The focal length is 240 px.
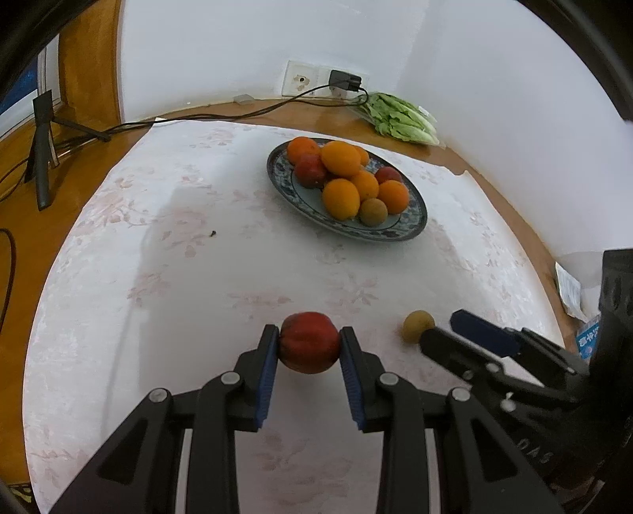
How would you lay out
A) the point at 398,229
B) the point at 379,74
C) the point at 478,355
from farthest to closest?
the point at 379,74 > the point at 398,229 > the point at 478,355

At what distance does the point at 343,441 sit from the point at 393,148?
44.9 cm

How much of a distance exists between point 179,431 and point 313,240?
0.536 ft

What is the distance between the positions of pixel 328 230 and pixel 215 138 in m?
0.20

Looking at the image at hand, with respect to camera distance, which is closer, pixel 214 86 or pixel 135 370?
pixel 135 370

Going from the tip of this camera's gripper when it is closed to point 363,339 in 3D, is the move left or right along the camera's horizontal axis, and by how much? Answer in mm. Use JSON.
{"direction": "right", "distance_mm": 38}

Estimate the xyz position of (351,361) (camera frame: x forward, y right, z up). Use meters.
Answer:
(0.091, 0.018, -0.037)

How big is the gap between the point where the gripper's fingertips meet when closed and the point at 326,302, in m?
0.04

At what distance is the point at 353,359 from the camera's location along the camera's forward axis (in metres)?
0.09

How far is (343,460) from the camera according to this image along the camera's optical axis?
0.345ft

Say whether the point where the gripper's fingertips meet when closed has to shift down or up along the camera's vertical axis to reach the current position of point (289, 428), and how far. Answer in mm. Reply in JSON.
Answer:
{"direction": "down", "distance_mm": 51}

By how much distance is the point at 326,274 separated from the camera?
18.0 centimetres

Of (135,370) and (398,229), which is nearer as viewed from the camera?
(135,370)

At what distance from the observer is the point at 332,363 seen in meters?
0.11

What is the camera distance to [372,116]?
16.57 inches

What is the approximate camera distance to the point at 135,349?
0.11 metres

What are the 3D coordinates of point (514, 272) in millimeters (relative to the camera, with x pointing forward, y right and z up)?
(255, 299, -4)

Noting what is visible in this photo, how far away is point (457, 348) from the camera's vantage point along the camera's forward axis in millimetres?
106

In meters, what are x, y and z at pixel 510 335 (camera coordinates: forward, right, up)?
(0.118, 0.138, -0.044)

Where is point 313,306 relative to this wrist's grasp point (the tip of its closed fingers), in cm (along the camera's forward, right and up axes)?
(3.1, 0.4, 1.1)

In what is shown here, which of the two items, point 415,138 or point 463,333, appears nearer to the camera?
point 463,333

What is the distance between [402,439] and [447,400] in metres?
0.03

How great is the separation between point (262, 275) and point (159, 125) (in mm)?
316

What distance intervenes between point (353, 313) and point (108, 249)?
0.19m

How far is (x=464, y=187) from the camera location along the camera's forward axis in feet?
1.20

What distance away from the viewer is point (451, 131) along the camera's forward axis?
52.9 cm

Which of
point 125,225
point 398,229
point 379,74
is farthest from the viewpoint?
point 379,74
